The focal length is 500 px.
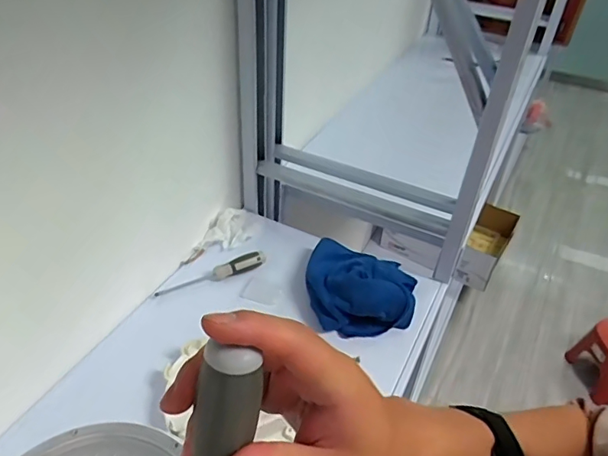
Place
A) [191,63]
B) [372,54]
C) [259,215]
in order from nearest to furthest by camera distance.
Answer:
[191,63]
[259,215]
[372,54]

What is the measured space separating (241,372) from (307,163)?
0.772 m

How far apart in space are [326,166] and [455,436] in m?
0.681

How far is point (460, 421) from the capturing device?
345 mm

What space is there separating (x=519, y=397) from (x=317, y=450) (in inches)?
84.41

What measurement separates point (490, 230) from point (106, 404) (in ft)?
6.116

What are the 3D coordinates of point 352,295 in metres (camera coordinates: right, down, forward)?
(0.071, 0.099, 0.736)

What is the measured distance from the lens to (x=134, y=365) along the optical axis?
0.710 m

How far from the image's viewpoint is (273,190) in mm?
999

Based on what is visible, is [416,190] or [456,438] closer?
[456,438]

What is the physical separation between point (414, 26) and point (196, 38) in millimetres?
388

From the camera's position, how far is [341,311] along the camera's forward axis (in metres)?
0.742

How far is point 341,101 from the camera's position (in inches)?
54.16

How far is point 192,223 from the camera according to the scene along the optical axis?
954mm

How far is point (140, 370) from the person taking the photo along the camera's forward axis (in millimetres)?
707

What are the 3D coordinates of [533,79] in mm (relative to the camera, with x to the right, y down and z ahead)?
(777, -502, 1740)

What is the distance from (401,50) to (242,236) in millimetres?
506

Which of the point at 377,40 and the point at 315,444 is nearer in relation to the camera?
the point at 315,444

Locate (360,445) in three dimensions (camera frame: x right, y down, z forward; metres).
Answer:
(0.028, 0.107, 0.249)

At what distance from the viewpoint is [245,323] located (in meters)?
0.217

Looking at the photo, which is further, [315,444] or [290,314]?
[290,314]

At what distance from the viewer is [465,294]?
221.8 centimetres

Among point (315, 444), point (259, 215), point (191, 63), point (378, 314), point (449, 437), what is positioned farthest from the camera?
point (259, 215)
